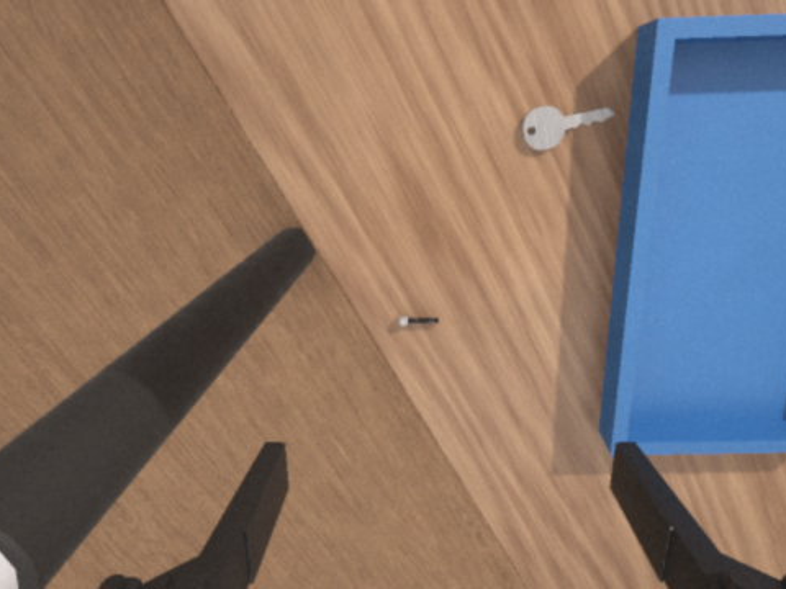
Gripper needs to go left or right to reach the key at x=555, y=125?
Right.
From where the fingers are now, what move reaches the bolt at x=416, y=319? Give all three directions. A rough figure will do.
Left by 0.01 m / up by 0.01 m / forward by 0.12 m.
How distant is the tray at x=768, y=223 from the gripper fingertips? A rough figure will do.
0.21 m.
Which way, and how far, should the hand shift sideways to be centered on the spot at x=539, y=130? A rough figure will do.
Right by 0.05 m.
